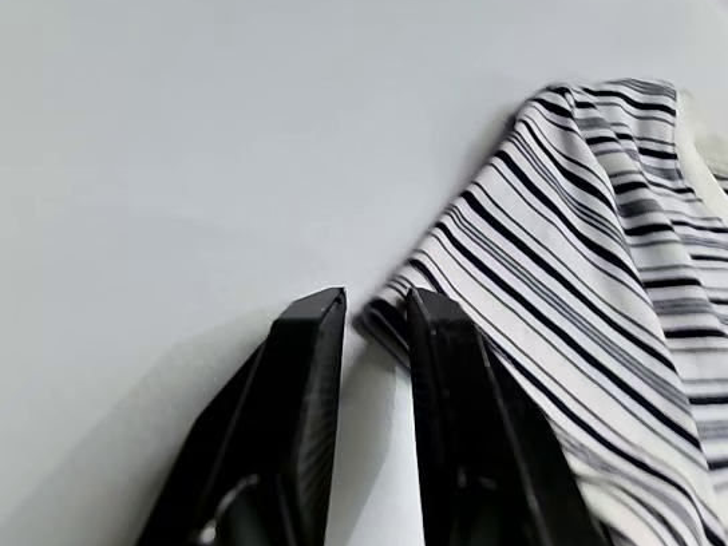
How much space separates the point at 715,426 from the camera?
0.13 m

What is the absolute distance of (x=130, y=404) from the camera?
3.53 inches

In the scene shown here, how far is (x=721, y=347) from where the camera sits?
0.483ft

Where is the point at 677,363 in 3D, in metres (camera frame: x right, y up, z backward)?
(0.107, -0.031, -0.131)

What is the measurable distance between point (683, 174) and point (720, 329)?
0.268 ft

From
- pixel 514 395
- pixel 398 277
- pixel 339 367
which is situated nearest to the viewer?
pixel 514 395

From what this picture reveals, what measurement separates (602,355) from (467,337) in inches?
3.08

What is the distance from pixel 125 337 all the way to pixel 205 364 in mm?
18

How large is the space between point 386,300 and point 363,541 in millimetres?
58

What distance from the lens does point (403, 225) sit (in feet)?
0.43

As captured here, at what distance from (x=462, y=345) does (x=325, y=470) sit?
0.107 ft

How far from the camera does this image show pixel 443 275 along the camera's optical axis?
12.3 centimetres

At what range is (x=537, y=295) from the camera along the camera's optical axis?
0.13 metres

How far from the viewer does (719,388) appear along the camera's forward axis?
0.458 feet

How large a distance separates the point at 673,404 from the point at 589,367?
0.03 m

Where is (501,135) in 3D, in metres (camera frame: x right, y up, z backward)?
(0.060, 0.060, -0.175)

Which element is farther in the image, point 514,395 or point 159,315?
point 159,315

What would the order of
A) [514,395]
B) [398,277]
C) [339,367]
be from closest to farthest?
[514,395]
[339,367]
[398,277]

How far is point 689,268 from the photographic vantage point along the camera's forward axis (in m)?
0.14

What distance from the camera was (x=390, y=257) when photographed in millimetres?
125

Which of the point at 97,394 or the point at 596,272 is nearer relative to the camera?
the point at 97,394

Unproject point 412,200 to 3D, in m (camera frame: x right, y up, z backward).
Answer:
(0.017, 0.025, -0.139)

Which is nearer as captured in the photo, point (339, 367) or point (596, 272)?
point (339, 367)
